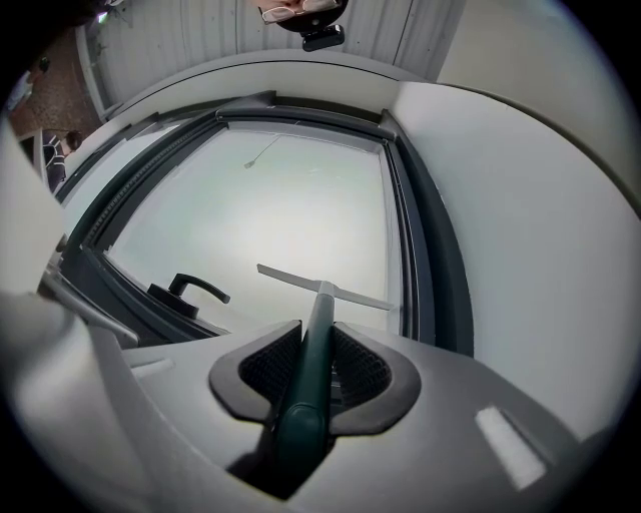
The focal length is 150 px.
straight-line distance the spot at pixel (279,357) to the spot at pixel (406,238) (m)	0.28
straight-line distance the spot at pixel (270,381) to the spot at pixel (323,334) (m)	0.05
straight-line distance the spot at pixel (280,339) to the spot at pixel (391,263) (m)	0.28
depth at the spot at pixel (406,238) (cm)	27
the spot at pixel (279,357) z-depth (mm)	73
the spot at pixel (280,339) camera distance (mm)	76
